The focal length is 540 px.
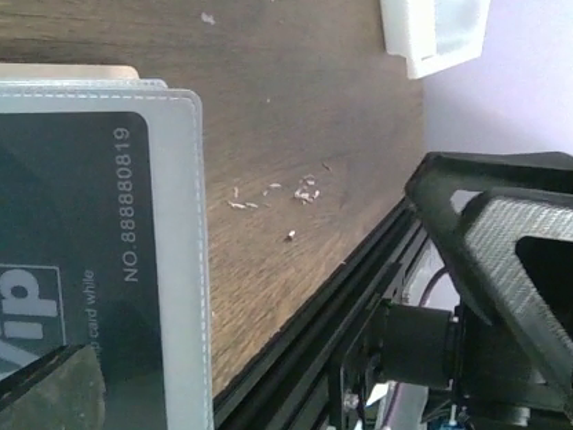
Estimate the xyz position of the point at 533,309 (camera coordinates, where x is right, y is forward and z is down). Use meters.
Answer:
(0.066, 0.139, 0.025)

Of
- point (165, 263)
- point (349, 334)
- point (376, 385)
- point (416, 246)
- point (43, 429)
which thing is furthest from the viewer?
point (416, 246)

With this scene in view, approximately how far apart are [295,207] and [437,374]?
0.200 meters

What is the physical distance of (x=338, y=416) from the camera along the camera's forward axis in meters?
0.376

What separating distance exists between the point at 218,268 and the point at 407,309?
25.3 cm

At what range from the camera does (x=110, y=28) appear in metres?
0.163

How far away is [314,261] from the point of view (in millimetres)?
338

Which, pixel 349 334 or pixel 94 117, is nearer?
pixel 94 117

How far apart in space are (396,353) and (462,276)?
0.275m

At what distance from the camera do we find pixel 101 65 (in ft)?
0.527

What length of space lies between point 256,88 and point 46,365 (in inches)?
7.24

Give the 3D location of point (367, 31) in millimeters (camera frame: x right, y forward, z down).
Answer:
(62, 401, -141)

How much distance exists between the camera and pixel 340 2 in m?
0.345

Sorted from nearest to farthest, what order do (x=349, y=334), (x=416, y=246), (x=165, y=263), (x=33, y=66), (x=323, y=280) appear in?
(x=165, y=263) < (x=33, y=66) < (x=323, y=280) < (x=349, y=334) < (x=416, y=246)

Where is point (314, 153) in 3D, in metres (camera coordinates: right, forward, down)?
(0.017, 0.324, -0.037)

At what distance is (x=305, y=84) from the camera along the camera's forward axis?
0.990 feet

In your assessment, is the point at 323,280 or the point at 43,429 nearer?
the point at 43,429

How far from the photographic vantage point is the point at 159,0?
0.181 metres

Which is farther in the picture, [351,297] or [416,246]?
[416,246]

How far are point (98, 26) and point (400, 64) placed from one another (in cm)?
40.2

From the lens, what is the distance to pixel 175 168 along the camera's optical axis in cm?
11.5

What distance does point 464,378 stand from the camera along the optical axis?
0.394 metres

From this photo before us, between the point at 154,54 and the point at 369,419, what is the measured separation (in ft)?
1.205
